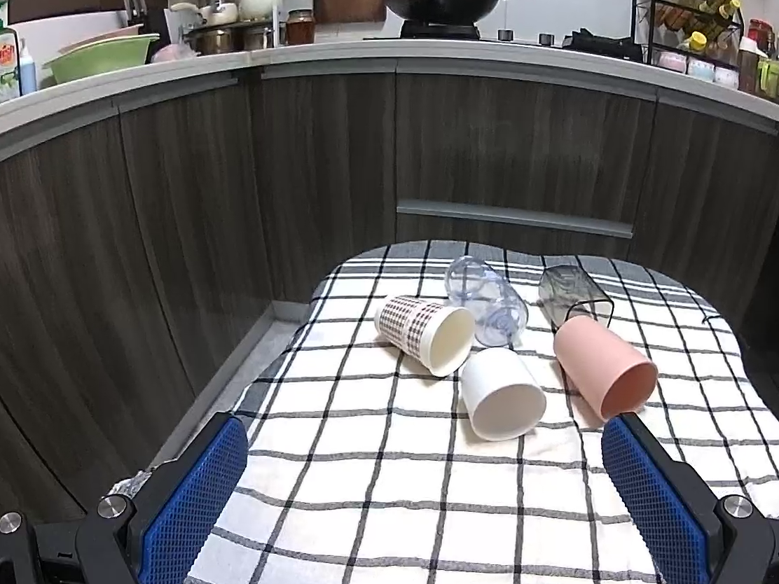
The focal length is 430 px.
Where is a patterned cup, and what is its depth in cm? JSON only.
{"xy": [424, 334], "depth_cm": 41.5}
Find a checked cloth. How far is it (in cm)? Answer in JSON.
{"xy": [402, 526], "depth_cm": 29.1}
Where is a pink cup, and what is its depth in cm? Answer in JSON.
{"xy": [605, 369], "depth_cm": 36.7}
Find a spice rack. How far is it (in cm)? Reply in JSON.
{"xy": [689, 15], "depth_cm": 94.8}
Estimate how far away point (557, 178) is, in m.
0.94
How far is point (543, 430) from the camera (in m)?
0.38
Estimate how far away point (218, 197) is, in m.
0.91
